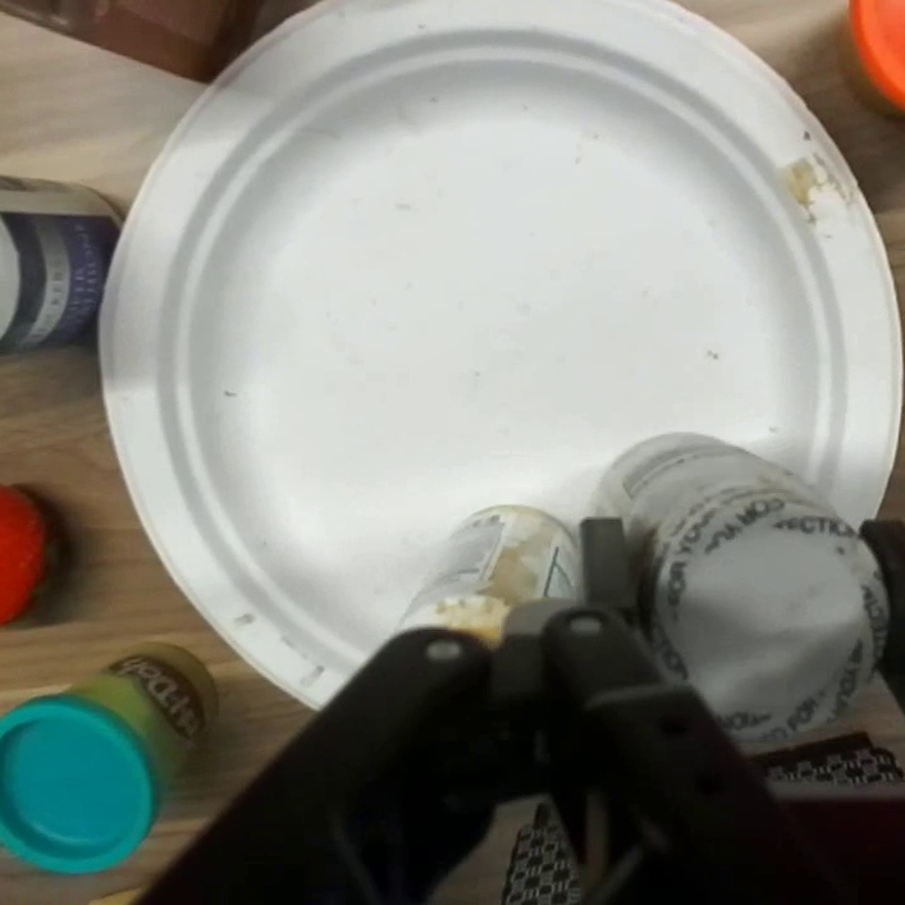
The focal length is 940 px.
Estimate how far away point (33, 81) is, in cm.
26.7
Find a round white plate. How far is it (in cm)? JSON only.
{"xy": [520, 266], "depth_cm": 26.6}
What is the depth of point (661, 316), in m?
0.266
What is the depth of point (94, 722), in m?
0.249
